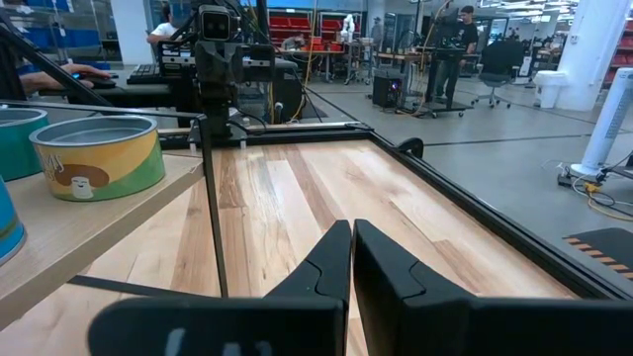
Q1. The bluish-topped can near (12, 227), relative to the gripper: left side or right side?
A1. left

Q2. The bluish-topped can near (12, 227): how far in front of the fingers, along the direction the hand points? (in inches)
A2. 1

